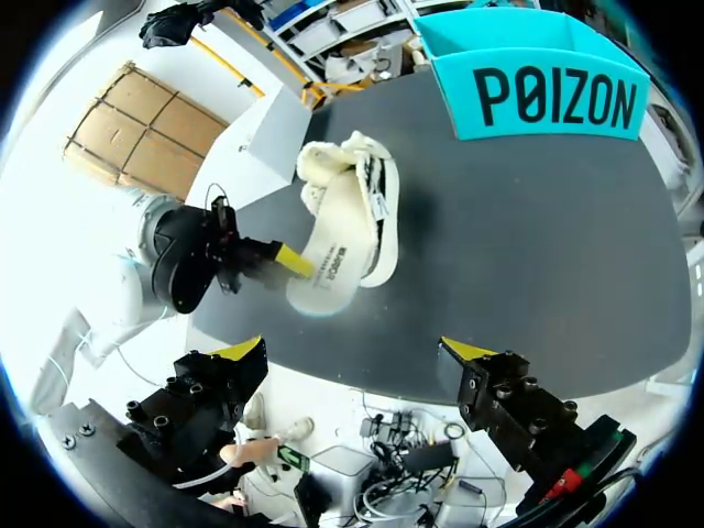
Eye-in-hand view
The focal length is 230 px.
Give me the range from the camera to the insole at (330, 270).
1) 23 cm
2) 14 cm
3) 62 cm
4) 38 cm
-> 1) 23 cm
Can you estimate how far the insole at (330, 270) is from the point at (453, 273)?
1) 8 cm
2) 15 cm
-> 2) 15 cm
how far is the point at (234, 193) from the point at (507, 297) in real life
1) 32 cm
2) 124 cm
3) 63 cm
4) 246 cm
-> 3) 63 cm
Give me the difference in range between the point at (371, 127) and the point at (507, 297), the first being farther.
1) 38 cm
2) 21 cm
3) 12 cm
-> 2) 21 cm
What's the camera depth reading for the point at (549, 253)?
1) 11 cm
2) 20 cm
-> 2) 20 cm
